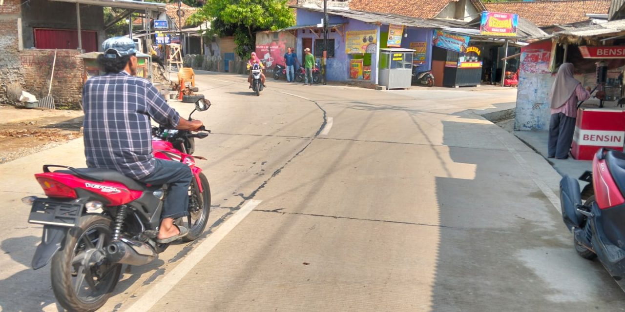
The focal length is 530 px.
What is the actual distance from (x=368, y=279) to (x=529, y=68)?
9.63m

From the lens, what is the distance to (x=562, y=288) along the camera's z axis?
419 centimetres

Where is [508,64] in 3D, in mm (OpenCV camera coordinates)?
(11088, -5178, 29734)

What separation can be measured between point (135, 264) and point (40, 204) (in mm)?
781

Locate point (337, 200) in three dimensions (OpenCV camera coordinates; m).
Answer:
(0.31, 0.55, 6.46)

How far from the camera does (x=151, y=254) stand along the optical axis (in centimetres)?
396

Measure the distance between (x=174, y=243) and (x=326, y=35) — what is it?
23333 millimetres

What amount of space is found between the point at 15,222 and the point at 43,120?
7972mm

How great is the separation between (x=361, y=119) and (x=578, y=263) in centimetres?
918

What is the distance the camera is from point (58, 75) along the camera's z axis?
47.4 ft

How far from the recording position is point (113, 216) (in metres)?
3.83

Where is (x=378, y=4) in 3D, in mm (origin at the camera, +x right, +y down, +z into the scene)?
(5136, -11770, 40812)

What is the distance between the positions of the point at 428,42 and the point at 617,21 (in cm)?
1853

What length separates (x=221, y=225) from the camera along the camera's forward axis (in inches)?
215

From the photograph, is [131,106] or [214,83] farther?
[214,83]

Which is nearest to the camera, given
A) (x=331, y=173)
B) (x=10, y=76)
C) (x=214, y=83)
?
(x=331, y=173)

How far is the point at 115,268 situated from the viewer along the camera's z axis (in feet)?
12.6

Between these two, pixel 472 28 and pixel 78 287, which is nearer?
pixel 78 287

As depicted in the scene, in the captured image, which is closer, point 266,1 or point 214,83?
point 214,83

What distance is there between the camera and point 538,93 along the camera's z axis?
474 inches

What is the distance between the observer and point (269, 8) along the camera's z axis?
35.5 meters

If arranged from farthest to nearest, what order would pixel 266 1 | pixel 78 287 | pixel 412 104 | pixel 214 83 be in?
pixel 266 1 → pixel 214 83 → pixel 412 104 → pixel 78 287

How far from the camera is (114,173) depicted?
3689 mm
